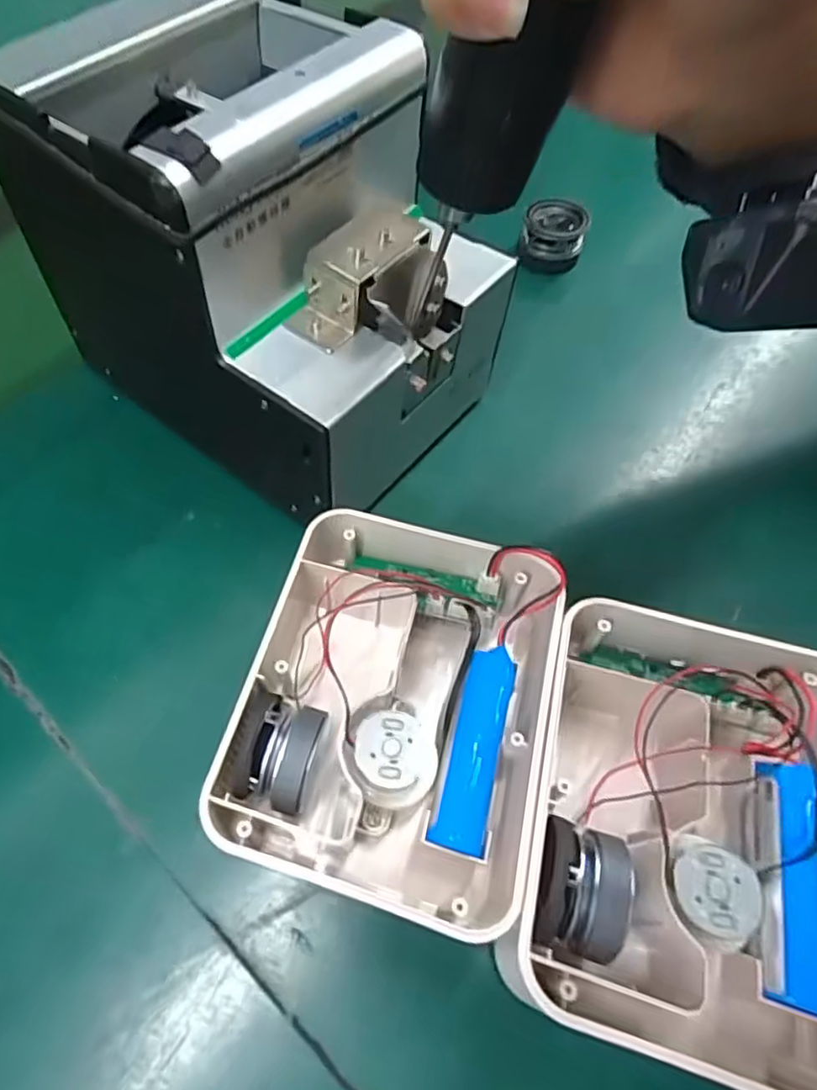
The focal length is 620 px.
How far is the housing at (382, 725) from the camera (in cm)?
22.5
